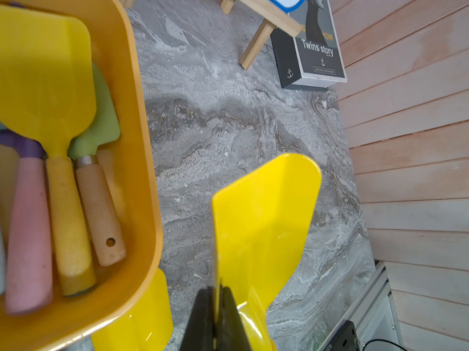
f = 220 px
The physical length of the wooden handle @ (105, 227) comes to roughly 79 mm.
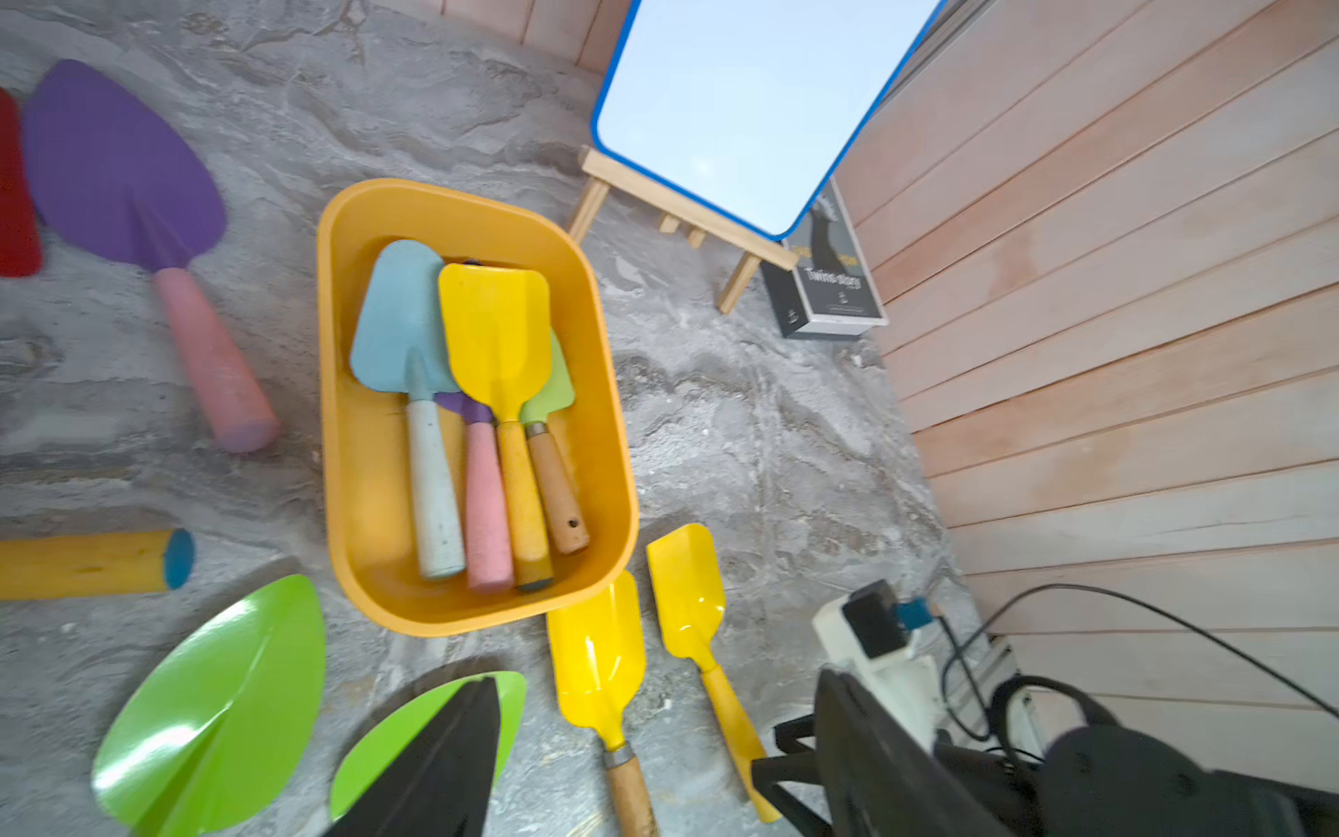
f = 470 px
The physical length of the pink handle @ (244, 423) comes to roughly 105 mm.
